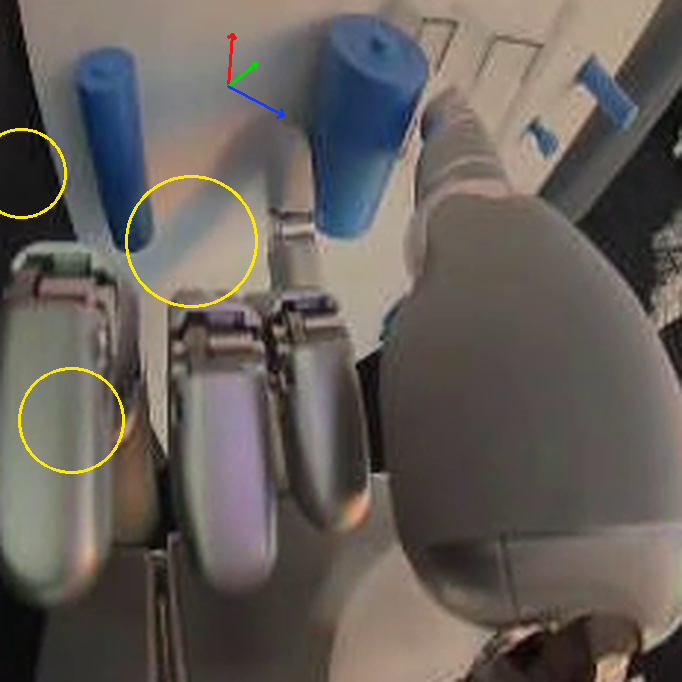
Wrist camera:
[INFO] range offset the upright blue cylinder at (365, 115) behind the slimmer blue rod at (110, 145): 0.022 metres
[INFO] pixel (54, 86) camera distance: 0.077 metres
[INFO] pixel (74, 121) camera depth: 0.087 metres
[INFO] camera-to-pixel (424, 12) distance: 0.119 metres
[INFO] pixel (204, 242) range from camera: 0.152 metres
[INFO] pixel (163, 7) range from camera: 0.079 metres
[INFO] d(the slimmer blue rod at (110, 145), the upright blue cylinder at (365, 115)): 0.069 metres
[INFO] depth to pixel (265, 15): 0.095 metres
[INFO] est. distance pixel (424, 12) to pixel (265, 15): 0.061 metres
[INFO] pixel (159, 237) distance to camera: 0.136 metres
